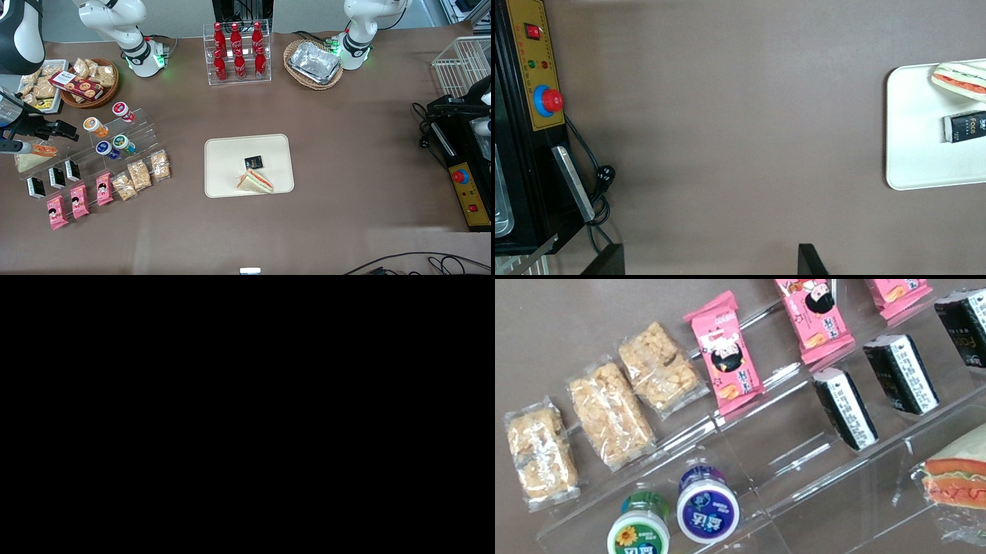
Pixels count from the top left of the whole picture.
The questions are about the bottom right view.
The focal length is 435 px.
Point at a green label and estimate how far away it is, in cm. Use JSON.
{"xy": [640, 539], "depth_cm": 38.3}
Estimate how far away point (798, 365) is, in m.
0.53
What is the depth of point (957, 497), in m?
0.37
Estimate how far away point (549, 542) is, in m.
0.47
